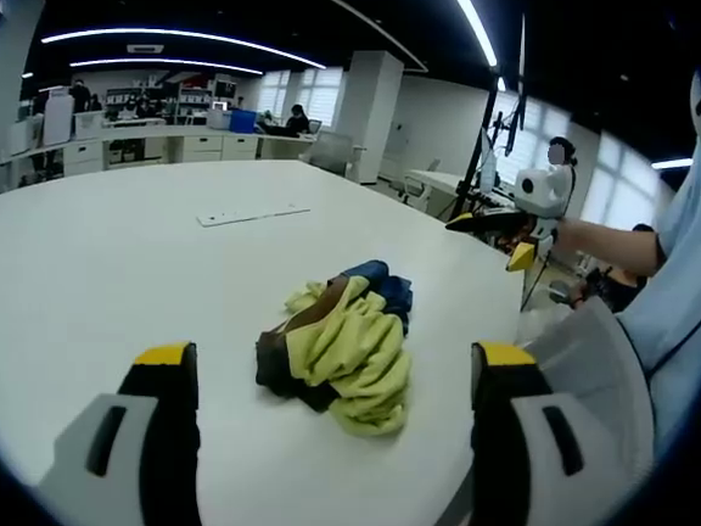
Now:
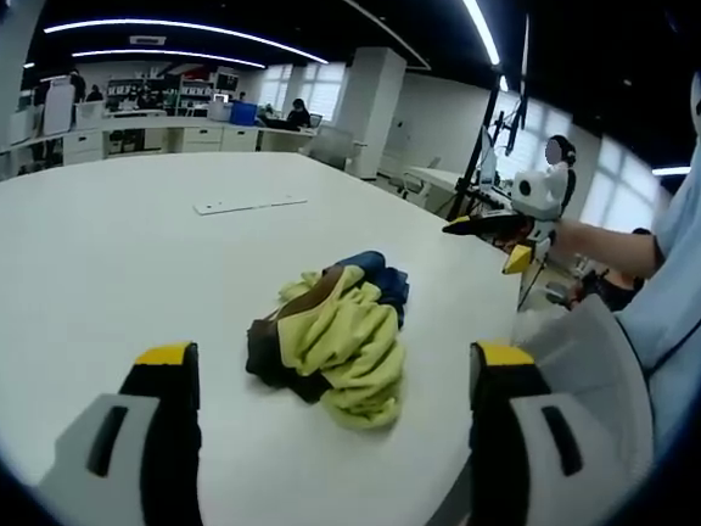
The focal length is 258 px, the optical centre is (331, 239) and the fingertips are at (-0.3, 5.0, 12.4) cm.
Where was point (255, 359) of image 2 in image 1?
[264, 371]
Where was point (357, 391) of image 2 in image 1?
[365, 400]
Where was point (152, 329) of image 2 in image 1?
[153, 332]
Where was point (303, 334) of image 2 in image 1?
[311, 345]
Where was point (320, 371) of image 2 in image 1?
[328, 382]
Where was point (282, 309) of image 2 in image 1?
[290, 322]
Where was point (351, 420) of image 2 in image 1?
[359, 428]
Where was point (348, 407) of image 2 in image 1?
[357, 415]
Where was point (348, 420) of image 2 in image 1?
[357, 428]
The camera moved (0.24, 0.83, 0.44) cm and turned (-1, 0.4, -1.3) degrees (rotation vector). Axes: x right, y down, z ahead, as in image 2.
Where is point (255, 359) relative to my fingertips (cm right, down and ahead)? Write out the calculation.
In image 1: (264, 371)
Lens distortion: too large to triangulate
Estimated depth ≈ 21.4 cm
Right of the camera ≈ -7.1 cm
Down from the camera ≈ 11.1 cm
From the fingertips = (right, down, depth) - fingertips = (-7.1, 11.1, 21.4) - (-0.3, 5.0, 12.4) = (-6.8, 6.1, 9.0) cm
Would closing now pinch that exact spot? no
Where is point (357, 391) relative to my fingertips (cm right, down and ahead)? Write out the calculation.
In image 1: (365, 400)
Lens distortion: too large to triangulate
Estimated depth ≈ 18.4 cm
Right of the camera ≈ 2.1 cm
Down from the camera ≈ 12.4 cm
From the fingertips = (right, down, depth) - fingertips = (2.1, 12.4, 18.4) - (-0.3, 5.0, 12.4) = (2.4, 7.4, 6.0) cm
Would closing now pinch that exact spot? no
